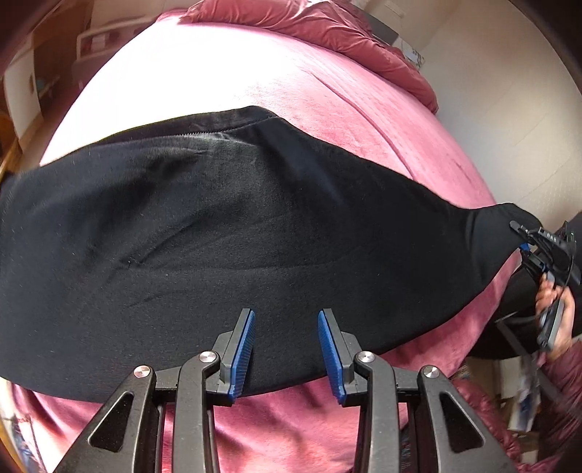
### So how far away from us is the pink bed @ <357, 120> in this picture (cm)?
32.8

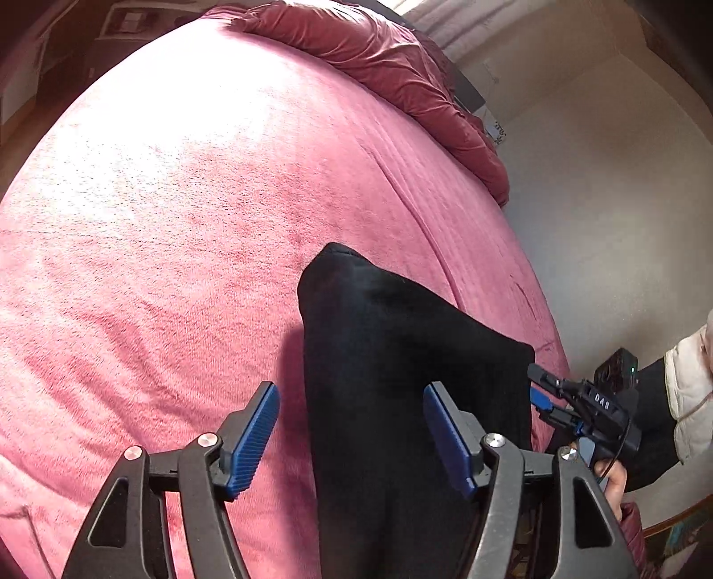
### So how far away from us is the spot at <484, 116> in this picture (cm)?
161.3

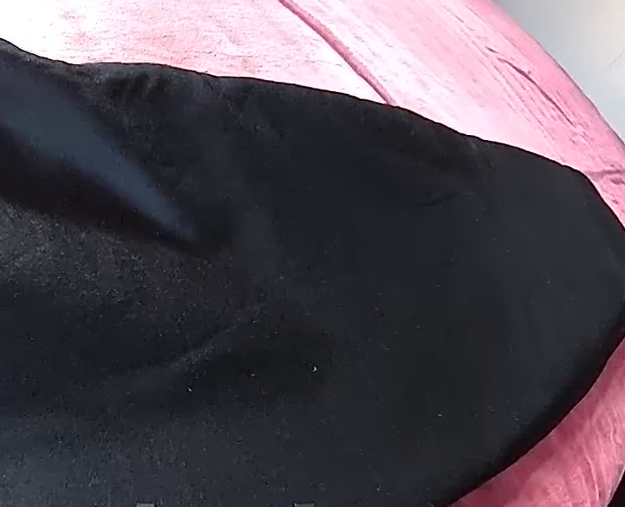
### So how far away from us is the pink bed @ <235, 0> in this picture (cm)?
33.6

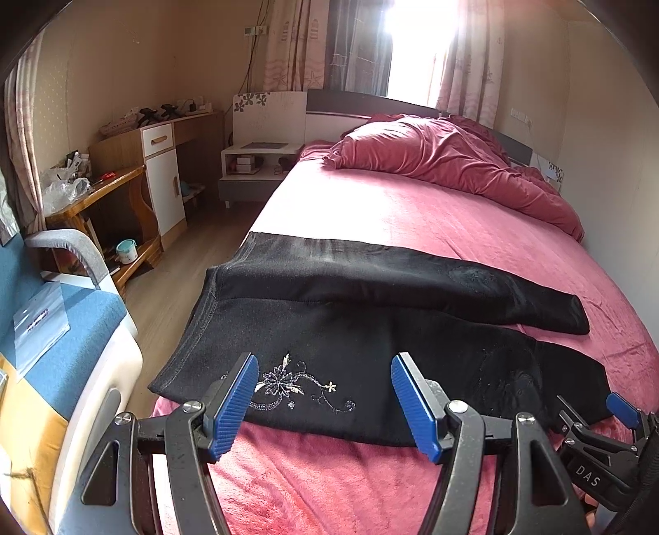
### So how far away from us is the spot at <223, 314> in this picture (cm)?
34.3

